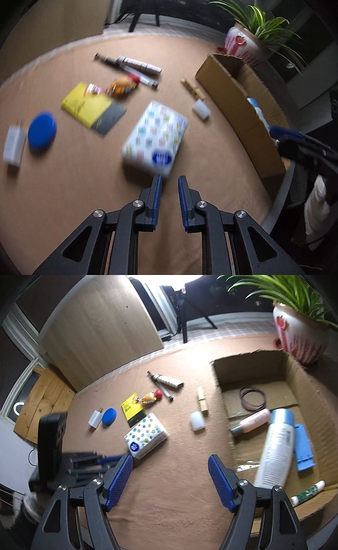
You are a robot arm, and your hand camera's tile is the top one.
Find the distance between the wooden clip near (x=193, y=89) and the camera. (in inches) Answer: approx. 8.3 inches
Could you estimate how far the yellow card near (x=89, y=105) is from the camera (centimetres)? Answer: approx. 14.7 centimetres
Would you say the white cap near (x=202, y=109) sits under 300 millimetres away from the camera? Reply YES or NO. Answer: YES
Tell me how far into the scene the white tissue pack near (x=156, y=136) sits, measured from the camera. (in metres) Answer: approx. 0.135 metres
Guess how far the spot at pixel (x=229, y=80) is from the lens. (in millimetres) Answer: approx. 181 millimetres
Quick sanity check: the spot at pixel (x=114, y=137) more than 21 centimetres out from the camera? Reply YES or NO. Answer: NO
